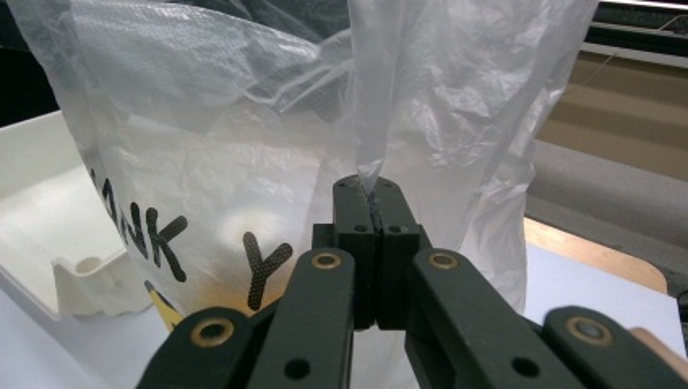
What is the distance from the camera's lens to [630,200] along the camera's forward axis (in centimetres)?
167.5

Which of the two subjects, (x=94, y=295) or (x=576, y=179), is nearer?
(x=94, y=295)

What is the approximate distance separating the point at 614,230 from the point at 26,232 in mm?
1892

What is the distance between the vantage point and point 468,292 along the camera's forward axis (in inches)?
2.46

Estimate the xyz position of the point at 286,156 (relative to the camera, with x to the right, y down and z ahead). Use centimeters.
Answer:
(-1.8, -1.2, 11.0)

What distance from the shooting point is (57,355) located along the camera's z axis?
10.94 inches

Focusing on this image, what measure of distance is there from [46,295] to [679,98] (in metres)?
1.62

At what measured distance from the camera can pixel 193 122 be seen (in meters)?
0.11

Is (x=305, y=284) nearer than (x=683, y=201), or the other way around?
(x=305, y=284)

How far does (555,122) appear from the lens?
4.423 feet

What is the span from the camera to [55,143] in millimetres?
447

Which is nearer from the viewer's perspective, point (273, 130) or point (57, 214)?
point (273, 130)

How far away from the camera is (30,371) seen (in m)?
0.27

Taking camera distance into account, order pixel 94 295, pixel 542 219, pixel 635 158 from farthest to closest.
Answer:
pixel 542 219, pixel 635 158, pixel 94 295

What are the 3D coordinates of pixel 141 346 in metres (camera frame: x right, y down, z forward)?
(-0.165, 0.125, 0.287)

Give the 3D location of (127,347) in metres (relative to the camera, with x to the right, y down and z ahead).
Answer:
(-0.176, 0.126, 0.286)

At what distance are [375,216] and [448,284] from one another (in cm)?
2.8

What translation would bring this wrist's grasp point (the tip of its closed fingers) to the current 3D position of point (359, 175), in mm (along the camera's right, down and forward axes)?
(-4, -12, -8)

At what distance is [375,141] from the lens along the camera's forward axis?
0.10 meters

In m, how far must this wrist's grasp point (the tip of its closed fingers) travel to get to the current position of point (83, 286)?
0.24

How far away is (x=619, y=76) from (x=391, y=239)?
1.48m

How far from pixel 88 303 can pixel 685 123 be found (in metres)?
1.63

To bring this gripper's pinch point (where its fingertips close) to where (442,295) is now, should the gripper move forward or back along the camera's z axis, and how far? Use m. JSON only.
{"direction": "back", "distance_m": 0.050}

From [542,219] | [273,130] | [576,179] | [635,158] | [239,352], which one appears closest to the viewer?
[239,352]

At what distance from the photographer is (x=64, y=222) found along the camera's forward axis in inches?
15.75

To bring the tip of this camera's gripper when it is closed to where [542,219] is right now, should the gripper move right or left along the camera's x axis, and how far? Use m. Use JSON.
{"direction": "right", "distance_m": 0.871}
